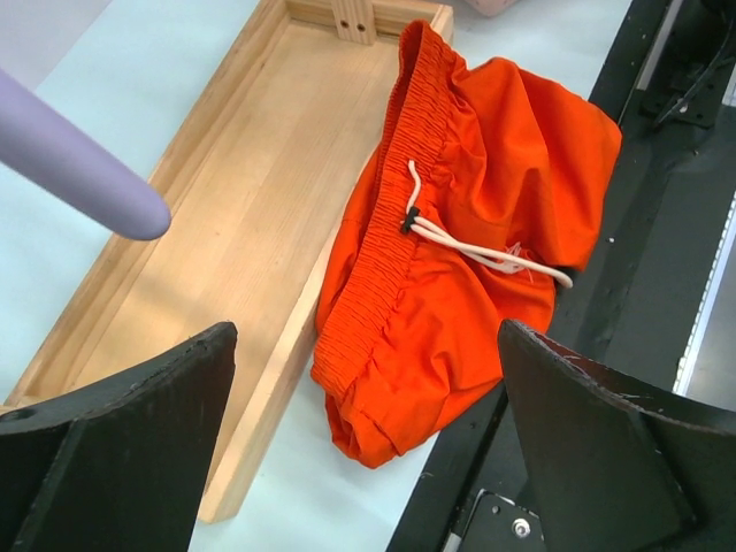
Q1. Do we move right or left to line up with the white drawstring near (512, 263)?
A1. Right.

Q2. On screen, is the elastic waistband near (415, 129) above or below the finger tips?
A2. Above.

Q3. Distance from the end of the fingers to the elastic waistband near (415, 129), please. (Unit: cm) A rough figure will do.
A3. Roughly 29 cm.

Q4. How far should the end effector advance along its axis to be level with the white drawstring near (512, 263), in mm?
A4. Roughly 175 mm.

